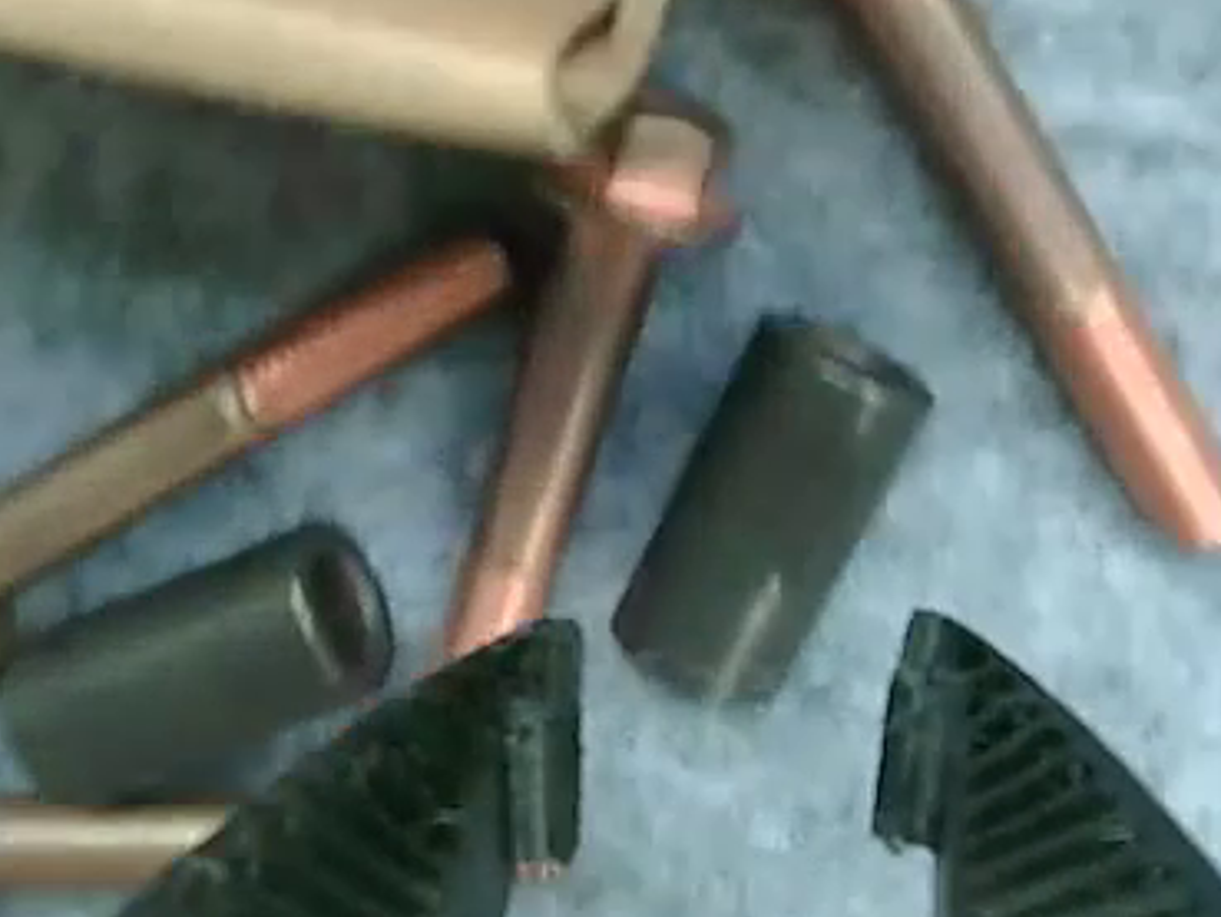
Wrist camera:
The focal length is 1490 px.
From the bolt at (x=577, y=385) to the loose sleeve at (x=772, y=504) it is 2.1 centimeters.
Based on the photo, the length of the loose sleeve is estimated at 3.9 centimeters.
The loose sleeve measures 1.7 centimeters across.
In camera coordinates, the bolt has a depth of 13.5 centimeters.
